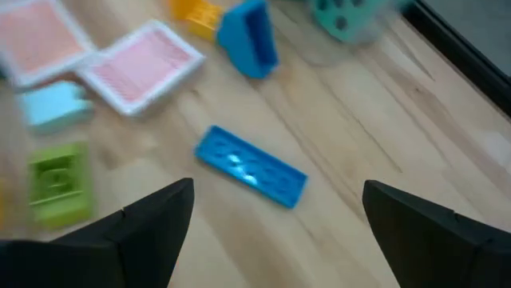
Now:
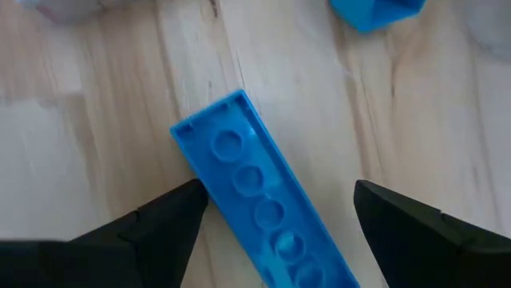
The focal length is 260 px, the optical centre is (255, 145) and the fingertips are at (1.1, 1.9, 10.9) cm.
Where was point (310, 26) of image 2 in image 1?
[239, 84]
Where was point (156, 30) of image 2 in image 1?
[177, 110]
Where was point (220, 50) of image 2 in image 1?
[205, 108]
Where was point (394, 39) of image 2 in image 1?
[278, 76]
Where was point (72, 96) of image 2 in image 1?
[152, 149]
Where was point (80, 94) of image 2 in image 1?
[155, 147]
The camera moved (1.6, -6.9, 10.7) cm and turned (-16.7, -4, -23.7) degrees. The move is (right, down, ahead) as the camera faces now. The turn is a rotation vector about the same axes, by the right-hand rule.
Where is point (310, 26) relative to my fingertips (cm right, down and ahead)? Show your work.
Match in image 1: (239, 84)
Lens distortion: small, but there's too little parallax to triangulate reliably
Depth by eye ≈ 11.0 cm
Right of the camera = (x - centre x) × depth / focal length = (310 - 255) × 11.0 / 260 = 2.3 cm
Down from the camera = (y - centre y) × depth / focal length = (26 - 145) × 11.0 / 260 = -5.0 cm
Offset = (right, down, depth) - fingertips = (2.3, -5.0, 11.0) - (1.1, 1.9, 10.9) = (1.2, -6.9, 0.1) cm
Between the fingers? no
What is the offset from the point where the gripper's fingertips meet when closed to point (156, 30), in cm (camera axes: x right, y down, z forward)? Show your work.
Match in image 1: (177, 110)
Lens distortion: small
With the camera's turn undone = (177, 110) rotated by (16.7, 4, 23.7) degrees = (228, 2)
Shift in x = 228 - 156 = 72 px
Pixels from centre = 228 - 255 = -27 px
Depth = (focal length × move right - pixels from centre × move ahead) / shift = (260 × 1.6 - (-27) × 10.7) / 72 = (416 - (-288.9)) / 72 = 704.9 / 72 = 9.8 cm
Right of the camera = (x - centre x) × depth / focal length = (156 - 255) × 9.8 / 260 = -3.7 cm
Down from the camera = (y - centre y) × depth / focal length = (30 - 145) × 9.8 / 260 = -4.3 cm
Offset = (right, down, depth) - fingertips = (-3.7, -4.3, 9.8) - (1.1, 1.9, 10.9) = (-4.8, -6.2, -1.1) cm
Between the fingers? no
